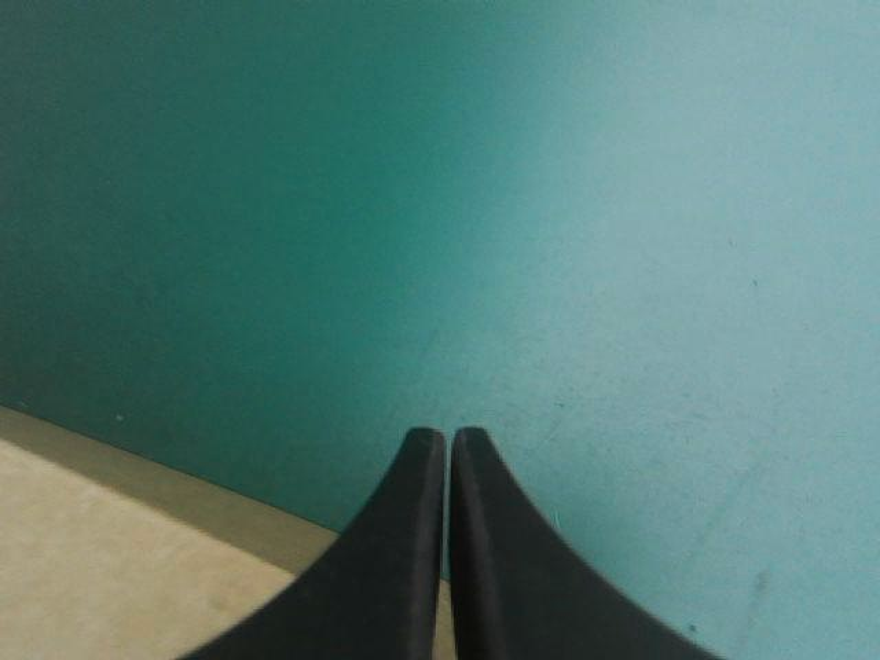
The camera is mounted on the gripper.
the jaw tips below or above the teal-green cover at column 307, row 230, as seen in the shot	below
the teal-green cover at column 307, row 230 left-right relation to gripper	left
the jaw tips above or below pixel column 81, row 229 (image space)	below
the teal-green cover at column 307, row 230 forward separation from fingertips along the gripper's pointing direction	30.4cm
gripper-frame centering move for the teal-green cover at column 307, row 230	8.3cm to the left; 3.6cm down
